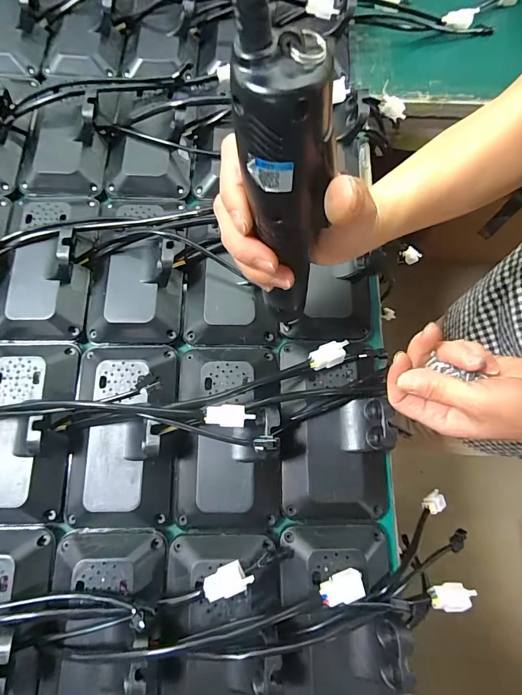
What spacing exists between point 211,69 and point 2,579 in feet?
1.809

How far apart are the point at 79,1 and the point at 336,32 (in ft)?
1.047

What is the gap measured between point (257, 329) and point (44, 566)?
26.9 centimetres

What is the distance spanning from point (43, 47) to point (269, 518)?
1.974 feet

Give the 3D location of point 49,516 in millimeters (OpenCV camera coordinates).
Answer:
(-179, 143, 313)

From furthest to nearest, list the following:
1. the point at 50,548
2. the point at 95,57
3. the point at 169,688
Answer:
the point at 95,57 → the point at 50,548 → the point at 169,688

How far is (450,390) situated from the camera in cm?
25.5

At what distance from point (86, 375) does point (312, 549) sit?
0.250m

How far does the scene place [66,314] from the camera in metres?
0.354

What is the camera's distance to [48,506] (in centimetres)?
31.3

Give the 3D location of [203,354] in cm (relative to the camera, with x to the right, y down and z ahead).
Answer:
(-5.4, 0.7, 35.0)

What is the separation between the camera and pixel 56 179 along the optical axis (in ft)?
1.301

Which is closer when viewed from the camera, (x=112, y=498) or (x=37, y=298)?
(x=112, y=498)

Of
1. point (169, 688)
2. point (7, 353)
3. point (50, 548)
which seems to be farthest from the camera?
point (7, 353)

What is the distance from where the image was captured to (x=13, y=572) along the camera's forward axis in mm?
295

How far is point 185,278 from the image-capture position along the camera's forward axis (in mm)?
372

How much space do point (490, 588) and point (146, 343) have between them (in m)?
1.233

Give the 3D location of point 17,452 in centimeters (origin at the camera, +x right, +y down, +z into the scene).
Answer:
(-20.7, 8.9, 31.4)

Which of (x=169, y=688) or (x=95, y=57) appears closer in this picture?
(x=169, y=688)

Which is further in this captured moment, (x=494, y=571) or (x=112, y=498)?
(x=494, y=571)

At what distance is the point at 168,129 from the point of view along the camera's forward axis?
0.391m

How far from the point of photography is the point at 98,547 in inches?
11.93

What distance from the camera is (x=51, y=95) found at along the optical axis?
0.396m
